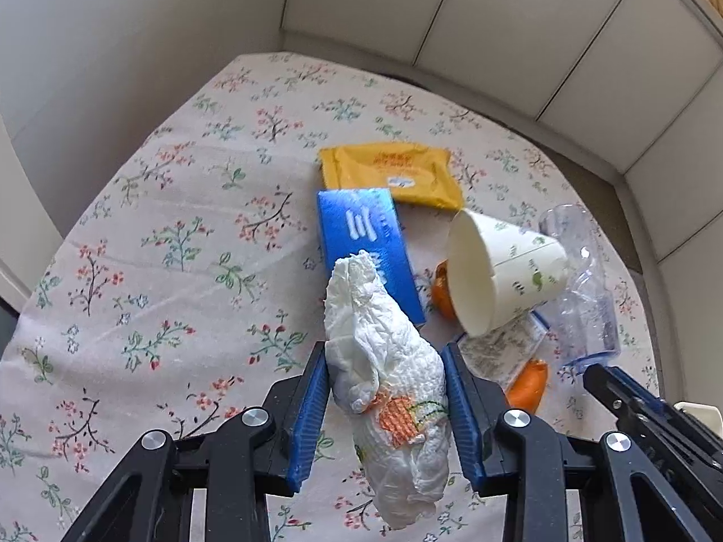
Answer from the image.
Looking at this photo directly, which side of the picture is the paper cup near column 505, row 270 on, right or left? Right
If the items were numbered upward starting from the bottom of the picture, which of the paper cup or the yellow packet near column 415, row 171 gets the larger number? The yellow packet
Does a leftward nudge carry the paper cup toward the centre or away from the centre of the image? Toward the centre
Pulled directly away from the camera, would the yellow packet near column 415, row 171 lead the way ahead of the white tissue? Yes
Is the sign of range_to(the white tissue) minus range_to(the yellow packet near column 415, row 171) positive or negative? Negative
